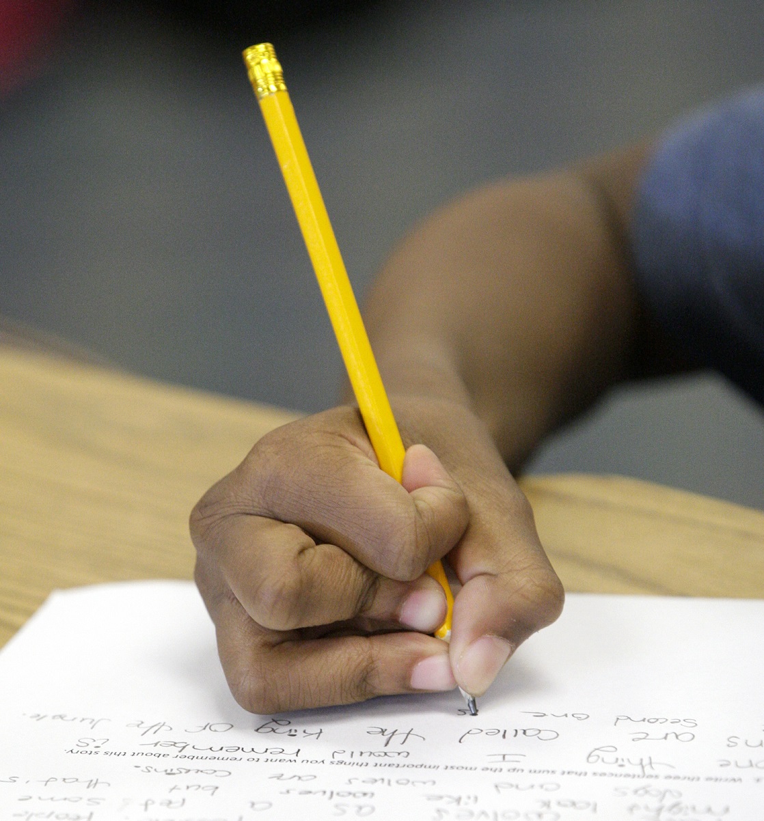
<question>I'm curious how long the yellow pencil is. Answer in metres. Roughly is fine. Leave out the unit.</question>
<answer>0.17</answer>
<question>Let me know the depth of the yellow pencil. Answer in metres. Roughly is fine. Leave out the unit.</question>
<answer>0.35</answer>
